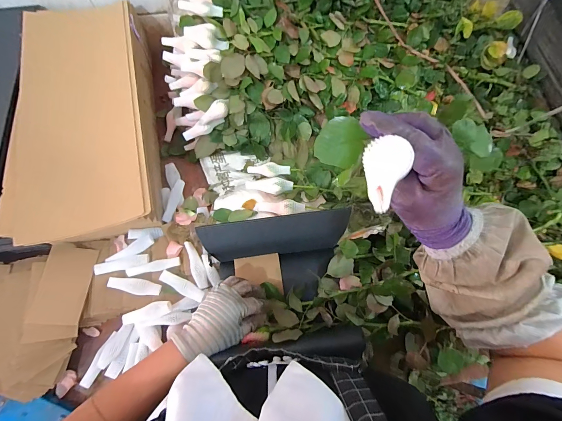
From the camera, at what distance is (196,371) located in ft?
0.896

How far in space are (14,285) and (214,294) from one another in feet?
1.227

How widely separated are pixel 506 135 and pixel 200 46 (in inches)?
27.70

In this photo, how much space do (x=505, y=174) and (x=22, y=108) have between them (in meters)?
1.013

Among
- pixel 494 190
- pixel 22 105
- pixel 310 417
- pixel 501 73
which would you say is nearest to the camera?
pixel 310 417

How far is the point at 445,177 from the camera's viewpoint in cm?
23.5

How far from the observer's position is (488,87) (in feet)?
2.443

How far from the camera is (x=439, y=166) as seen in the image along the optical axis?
0.766 feet

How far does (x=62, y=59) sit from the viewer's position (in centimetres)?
62.6

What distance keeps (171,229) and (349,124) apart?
467 mm

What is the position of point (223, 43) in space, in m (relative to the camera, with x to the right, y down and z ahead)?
(-0.128, -0.370, 0.647)

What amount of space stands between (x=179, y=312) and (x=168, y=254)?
0.116m

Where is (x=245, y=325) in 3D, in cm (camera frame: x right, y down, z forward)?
(-5.3, 17.2, 43.8)

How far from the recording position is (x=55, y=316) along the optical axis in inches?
20.09

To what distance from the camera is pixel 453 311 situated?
0.319 m

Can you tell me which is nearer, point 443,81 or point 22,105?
point 22,105

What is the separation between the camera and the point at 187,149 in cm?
69.3

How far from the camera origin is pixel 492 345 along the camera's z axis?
0.297 metres

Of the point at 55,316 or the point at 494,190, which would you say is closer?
the point at 55,316

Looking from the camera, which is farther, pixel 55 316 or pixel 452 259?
pixel 55 316

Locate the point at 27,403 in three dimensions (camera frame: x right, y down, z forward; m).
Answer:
(-0.435, 0.331, 0.502)

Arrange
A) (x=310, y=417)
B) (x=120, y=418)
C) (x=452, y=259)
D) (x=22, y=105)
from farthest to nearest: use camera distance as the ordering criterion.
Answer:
1. (x=22, y=105)
2. (x=120, y=418)
3. (x=452, y=259)
4. (x=310, y=417)

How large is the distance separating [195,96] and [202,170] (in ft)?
0.536
